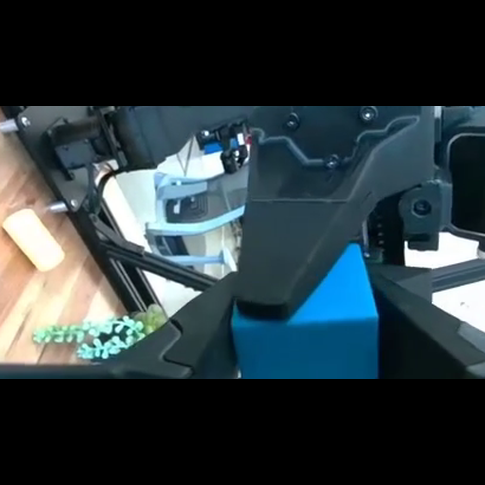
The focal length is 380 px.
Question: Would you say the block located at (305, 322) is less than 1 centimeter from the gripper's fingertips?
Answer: No

